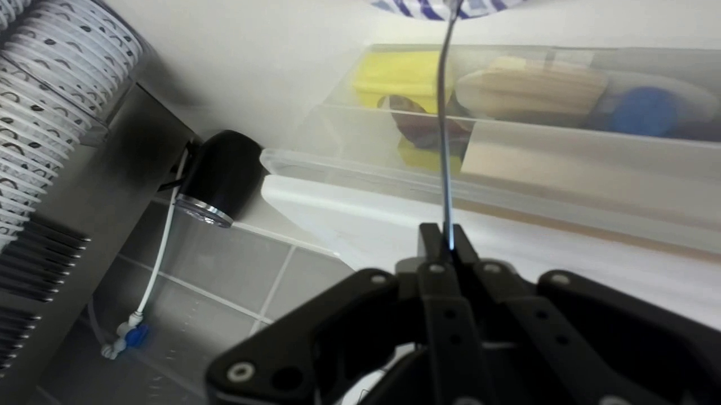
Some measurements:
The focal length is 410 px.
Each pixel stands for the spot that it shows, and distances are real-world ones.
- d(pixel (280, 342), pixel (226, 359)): 12 mm
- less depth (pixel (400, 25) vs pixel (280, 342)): Pixel (280, 342)
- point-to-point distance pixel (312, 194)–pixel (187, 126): 450 mm
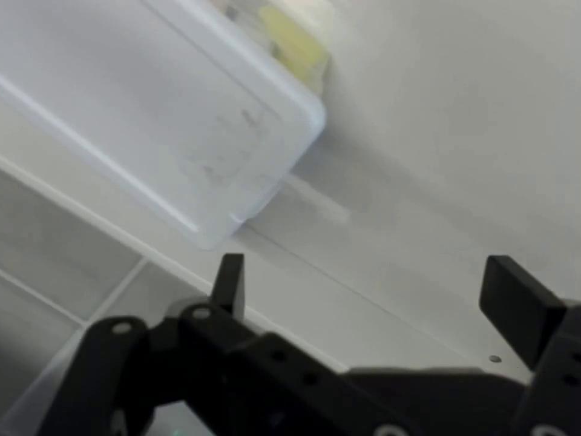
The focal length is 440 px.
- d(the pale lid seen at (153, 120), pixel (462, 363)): 451 mm
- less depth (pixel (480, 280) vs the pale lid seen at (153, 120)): The pale lid seen at (153, 120)
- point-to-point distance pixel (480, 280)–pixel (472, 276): 9 mm
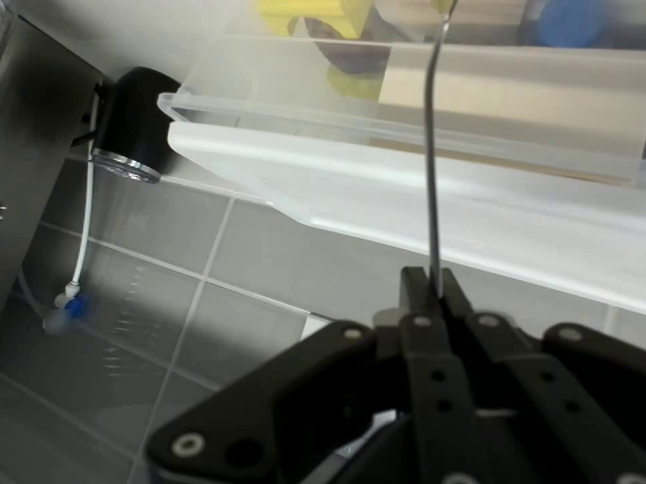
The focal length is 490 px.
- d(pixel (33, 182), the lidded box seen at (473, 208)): 558 mm
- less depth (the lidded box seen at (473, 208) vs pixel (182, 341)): The lidded box seen at (473, 208)
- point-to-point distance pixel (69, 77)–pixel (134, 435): 434 mm
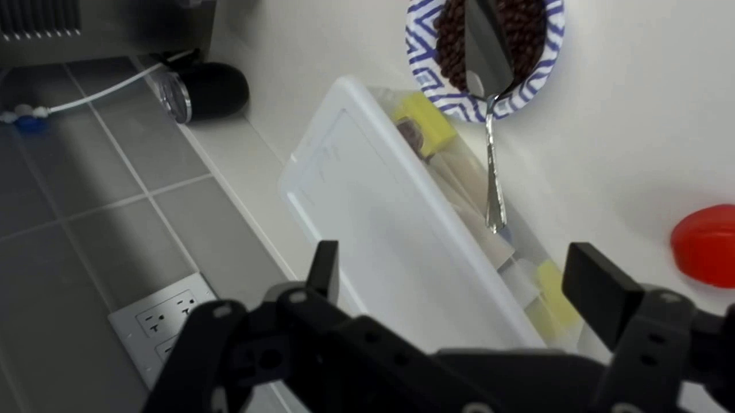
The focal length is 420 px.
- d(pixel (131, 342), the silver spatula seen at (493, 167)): 446 mm
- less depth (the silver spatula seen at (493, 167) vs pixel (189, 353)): Pixel (189, 353)
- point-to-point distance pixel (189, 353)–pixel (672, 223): 372 mm
